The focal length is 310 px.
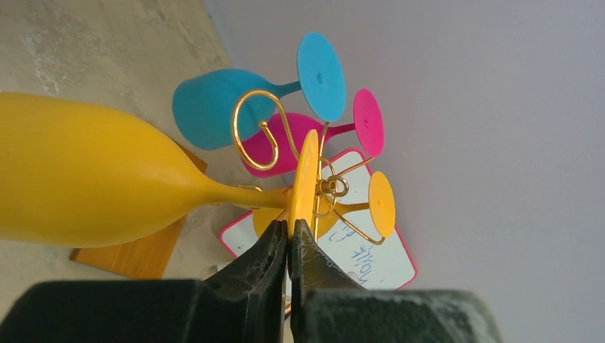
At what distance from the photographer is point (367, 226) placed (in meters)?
0.629

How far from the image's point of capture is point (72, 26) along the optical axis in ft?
1.345

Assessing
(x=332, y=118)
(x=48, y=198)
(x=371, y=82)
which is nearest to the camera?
(x=48, y=198)

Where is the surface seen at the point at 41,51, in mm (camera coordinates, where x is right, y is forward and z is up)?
(-331, 378, 152)

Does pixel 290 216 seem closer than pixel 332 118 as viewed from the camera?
Yes

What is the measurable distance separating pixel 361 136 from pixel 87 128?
0.244m

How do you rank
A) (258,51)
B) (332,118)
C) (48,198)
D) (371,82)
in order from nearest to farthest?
(48,198) → (332,118) → (371,82) → (258,51)

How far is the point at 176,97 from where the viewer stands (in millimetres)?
321

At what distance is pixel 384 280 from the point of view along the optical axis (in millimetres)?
719

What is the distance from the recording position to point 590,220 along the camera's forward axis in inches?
20.41

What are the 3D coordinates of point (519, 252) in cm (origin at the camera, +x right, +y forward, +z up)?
(42.8, 61.0, -15.7)

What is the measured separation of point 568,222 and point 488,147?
0.198 metres

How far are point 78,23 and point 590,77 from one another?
0.711m

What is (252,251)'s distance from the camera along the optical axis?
0.099 meters

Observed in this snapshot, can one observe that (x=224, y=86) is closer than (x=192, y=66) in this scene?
Yes

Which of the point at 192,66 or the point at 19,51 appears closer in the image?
the point at 19,51

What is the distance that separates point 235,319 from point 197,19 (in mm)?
661

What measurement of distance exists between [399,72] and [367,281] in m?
0.456

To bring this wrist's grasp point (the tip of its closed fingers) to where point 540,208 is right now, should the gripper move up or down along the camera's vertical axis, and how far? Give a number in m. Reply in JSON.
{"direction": "down", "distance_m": 0.036}

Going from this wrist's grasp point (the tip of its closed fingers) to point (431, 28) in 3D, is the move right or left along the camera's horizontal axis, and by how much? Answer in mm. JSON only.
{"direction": "right", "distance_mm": 202}

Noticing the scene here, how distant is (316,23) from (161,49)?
0.893 feet

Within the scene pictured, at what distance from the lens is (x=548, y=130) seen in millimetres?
475

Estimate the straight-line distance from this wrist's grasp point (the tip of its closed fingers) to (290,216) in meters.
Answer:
0.016

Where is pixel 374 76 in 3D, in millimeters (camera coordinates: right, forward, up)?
(122, 551, 176)

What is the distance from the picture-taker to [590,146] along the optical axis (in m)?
0.462

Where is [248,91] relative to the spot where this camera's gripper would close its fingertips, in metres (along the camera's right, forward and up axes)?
(-0.030, 0.048, 0.078)

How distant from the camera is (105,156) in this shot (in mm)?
126
